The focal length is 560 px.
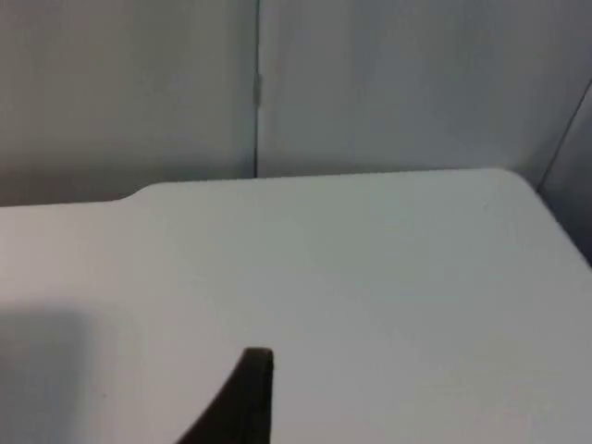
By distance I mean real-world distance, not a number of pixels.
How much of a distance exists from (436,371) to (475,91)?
1.104ft

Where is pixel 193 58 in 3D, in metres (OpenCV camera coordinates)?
(-0.103, -0.183, 0.577)

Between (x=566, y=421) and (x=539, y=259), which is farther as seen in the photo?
(x=539, y=259)

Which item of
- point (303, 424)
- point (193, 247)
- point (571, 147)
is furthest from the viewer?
point (571, 147)

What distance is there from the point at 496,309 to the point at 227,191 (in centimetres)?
31.3

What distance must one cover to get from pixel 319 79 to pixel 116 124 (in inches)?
8.95

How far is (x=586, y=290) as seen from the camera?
22.99 inches

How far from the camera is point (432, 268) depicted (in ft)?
1.927

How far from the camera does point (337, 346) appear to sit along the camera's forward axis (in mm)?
512

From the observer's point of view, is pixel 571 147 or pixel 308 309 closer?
pixel 308 309

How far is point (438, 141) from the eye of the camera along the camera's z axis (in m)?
0.700

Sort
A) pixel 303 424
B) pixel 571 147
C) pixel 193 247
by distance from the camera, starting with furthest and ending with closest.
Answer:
pixel 571 147 → pixel 193 247 → pixel 303 424

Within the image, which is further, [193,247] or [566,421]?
[193,247]

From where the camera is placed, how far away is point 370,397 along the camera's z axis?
0.479m

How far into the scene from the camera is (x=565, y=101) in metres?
0.681

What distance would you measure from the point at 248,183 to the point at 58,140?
21.1 cm

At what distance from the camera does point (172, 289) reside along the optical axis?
542 mm

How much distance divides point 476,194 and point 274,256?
0.875ft

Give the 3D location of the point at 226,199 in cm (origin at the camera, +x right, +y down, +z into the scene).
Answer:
(-7.8, -4.3, 63.3)

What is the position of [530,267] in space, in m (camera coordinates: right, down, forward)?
(0.248, 0.032, 0.600)

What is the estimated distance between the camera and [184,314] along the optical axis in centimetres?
52.3

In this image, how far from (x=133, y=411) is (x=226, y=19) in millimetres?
371

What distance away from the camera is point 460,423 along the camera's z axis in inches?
18.46
